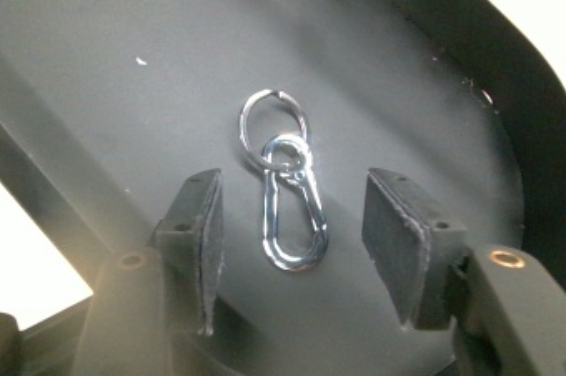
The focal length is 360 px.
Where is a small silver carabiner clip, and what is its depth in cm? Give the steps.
Position in the image: (293, 172)
Opposite edges: (266, 90), (300, 270)
Apparent span = sqrt((300 - 266)^2 + (270 - 90)^2) = 183 px
True span ≈ 7.0 cm
Depth = focal length * true span / apparent span = 360 * 7.0 / 183 = 13.8 cm
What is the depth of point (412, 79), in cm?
14.7
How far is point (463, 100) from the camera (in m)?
0.146
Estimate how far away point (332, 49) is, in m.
0.147
